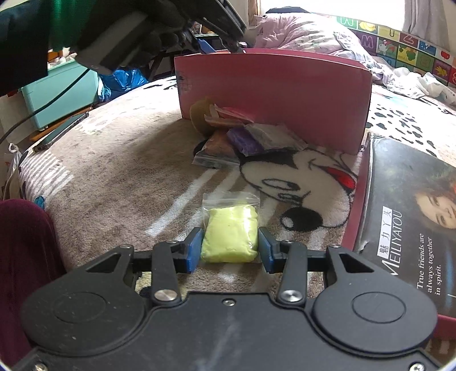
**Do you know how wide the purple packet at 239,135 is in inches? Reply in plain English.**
The real width of the purple packet at 239,135 is roughly 0.8 inches.

